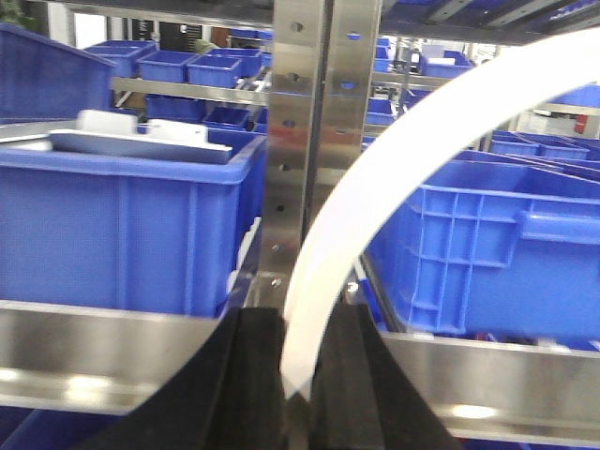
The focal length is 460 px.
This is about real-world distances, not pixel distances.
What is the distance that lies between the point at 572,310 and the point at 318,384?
53.7cm

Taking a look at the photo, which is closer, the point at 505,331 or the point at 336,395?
the point at 336,395

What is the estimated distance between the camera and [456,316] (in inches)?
20.37

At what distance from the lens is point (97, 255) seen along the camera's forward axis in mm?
440

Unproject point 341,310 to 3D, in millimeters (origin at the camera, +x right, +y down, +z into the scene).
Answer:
(12, 24, 104)

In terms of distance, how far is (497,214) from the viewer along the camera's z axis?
46.4 centimetres

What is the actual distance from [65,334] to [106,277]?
0.062 m

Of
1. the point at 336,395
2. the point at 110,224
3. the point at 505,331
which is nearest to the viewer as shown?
the point at 336,395

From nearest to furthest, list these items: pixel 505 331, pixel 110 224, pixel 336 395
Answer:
pixel 336 395, pixel 110 224, pixel 505 331

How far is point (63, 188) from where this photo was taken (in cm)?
41.8

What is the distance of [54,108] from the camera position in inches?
34.90

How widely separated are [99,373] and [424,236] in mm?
347

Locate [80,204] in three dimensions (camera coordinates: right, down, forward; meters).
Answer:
(-0.192, 0.001, 0.424)

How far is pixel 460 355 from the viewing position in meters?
0.468

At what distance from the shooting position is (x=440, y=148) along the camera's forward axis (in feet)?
0.320

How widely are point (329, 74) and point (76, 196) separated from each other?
27.6 cm

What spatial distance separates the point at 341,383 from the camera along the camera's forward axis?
82mm

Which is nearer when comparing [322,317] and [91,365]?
[322,317]

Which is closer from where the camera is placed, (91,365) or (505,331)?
(91,365)

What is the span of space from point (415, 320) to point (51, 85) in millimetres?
772

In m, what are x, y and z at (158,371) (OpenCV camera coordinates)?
(-0.125, 0.160, 0.442)

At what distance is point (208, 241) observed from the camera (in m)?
0.445

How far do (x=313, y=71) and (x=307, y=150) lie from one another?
0.273 feet
